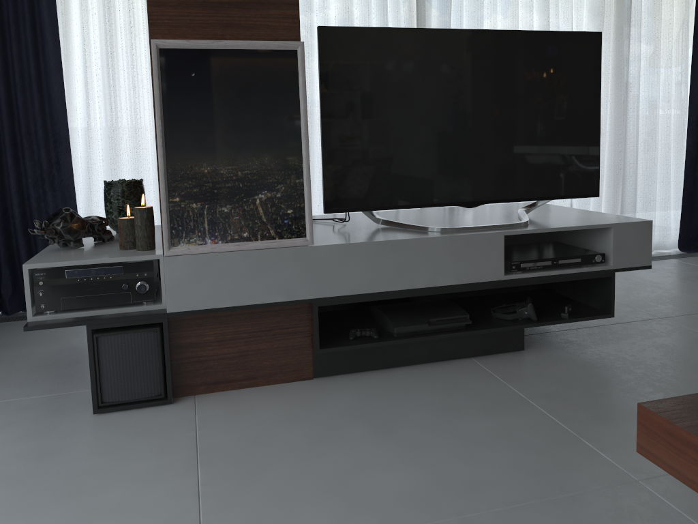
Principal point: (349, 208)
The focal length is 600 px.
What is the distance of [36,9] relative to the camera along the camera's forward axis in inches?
124

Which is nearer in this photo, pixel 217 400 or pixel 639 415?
pixel 639 415

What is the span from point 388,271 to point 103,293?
972 millimetres

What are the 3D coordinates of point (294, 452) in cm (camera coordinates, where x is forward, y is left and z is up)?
(169, 15, -68)

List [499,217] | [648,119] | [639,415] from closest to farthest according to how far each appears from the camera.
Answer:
1. [639,415]
2. [499,217]
3. [648,119]

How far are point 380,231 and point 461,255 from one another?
33cm

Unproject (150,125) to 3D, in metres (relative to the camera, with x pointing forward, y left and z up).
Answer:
(3.43, 1.13, 0.47)

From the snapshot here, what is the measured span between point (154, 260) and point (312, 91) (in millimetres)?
1754

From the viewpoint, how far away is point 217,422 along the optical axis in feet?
6.18

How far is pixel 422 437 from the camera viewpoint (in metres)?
1.75

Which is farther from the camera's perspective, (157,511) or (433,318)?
(433,318)

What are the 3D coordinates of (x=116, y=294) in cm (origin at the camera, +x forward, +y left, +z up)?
(200, 77, -29)

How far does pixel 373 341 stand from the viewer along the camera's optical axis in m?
2.21

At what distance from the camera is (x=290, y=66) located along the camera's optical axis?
206 centimetres

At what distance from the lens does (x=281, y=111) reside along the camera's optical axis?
2.06 meters

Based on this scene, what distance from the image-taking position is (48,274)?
1947 millimetres

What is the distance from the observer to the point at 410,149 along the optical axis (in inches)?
93.5

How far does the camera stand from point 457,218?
2.70 metres

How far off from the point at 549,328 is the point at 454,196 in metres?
0.79

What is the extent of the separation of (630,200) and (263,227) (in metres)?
3.16

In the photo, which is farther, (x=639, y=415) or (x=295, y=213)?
(x=295, y=213)

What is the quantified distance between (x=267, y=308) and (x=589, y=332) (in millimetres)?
1446

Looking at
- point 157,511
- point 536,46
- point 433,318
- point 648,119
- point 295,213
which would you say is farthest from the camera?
point 648,119
